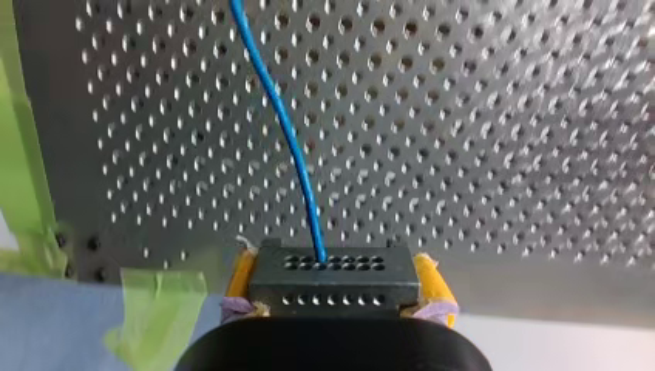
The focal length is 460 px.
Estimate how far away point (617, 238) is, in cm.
34.4
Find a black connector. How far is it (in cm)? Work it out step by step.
Pixel: (332, 277)
Opposite edges: (251, 276), (419, 284)
Size in pixels = √((419 - 251)² + (284 - 276)²) = 168 px
Real size ≈ 4.0 cm
Depth = focal length × real size / size in pixels = 460 × 4.0 / 168 = 11.0 cm
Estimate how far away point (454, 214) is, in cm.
34.4
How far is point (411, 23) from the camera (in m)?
0.286
